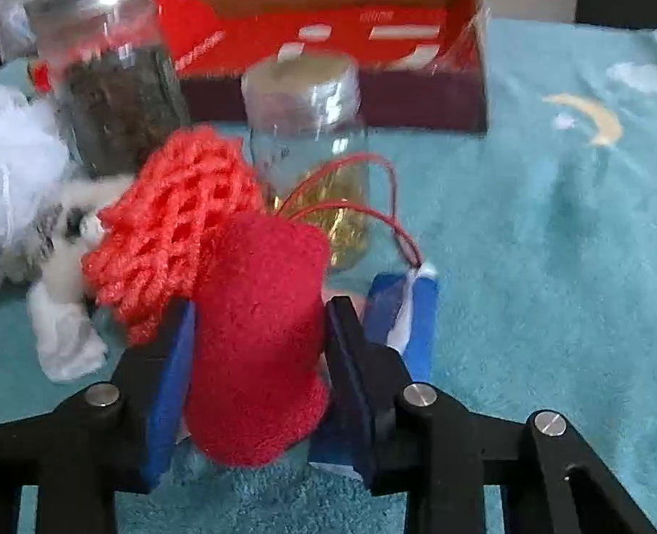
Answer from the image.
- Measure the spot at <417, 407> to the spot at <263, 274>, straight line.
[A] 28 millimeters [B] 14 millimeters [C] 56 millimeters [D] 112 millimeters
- [C]
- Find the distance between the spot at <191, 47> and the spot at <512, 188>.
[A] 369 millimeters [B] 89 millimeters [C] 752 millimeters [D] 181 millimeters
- [A]
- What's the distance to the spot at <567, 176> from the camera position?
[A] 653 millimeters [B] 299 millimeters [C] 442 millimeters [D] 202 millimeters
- [D]
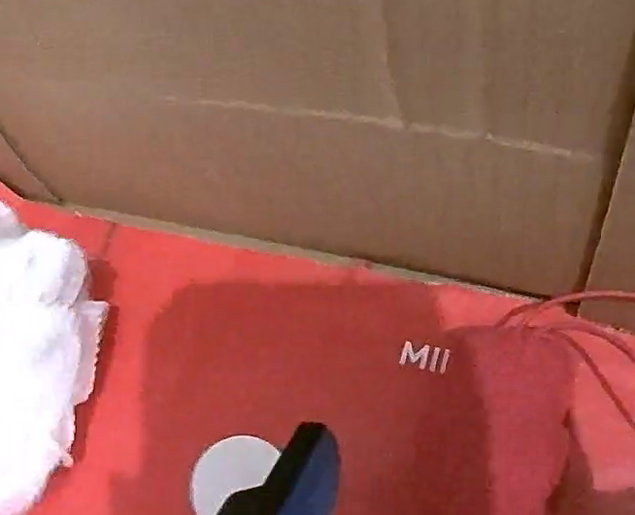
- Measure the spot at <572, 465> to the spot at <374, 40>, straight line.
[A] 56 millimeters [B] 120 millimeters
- [B]
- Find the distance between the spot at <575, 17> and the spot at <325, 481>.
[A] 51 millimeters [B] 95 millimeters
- [B]
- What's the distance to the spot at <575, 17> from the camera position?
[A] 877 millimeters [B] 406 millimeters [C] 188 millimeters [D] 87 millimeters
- [D]
